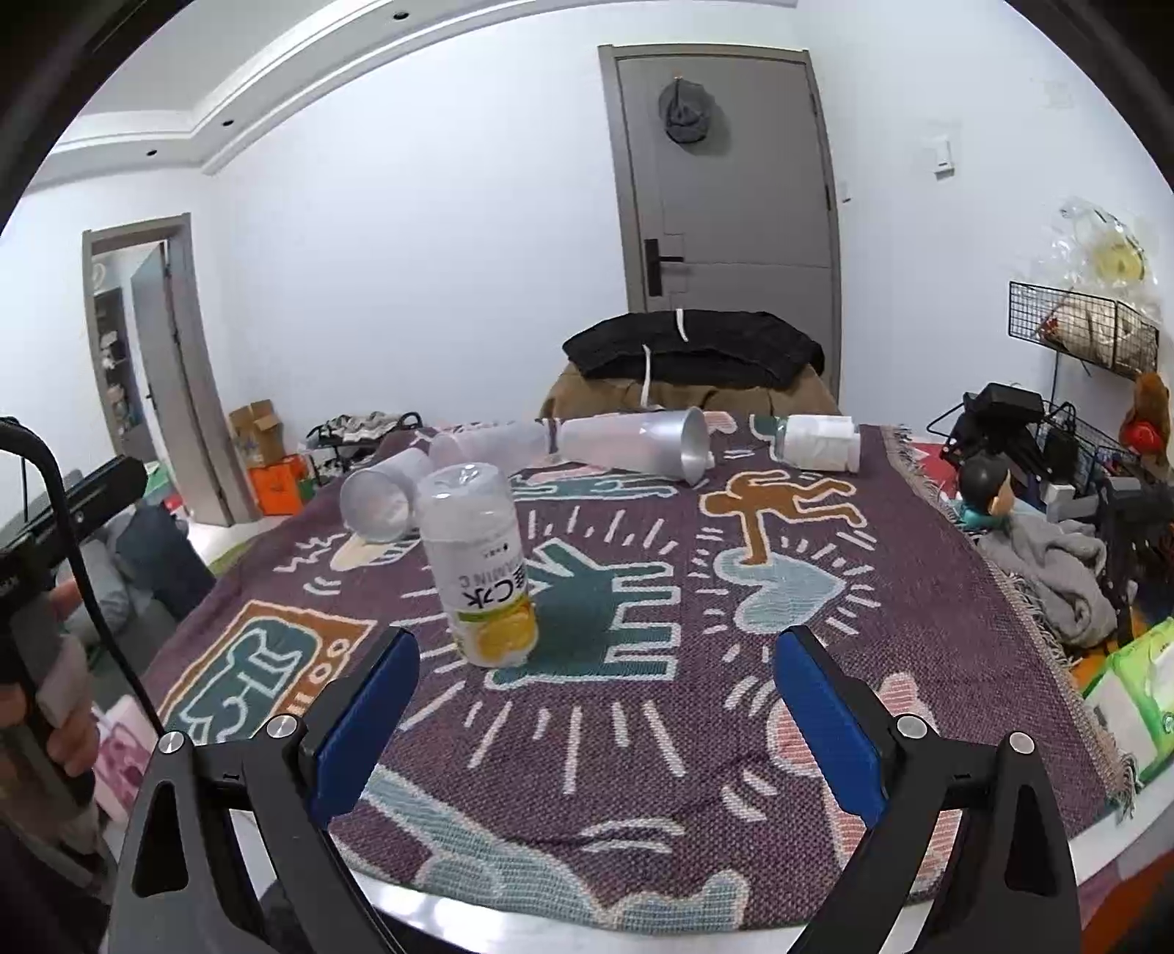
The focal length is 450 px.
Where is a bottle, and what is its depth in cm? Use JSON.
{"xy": [467, 511], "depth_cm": 25.0}
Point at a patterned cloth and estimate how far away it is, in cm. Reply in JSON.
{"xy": [633, 780], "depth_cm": 20.9}
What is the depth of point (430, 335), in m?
1.86
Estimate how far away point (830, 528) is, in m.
0.40
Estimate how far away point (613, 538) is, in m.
0.43
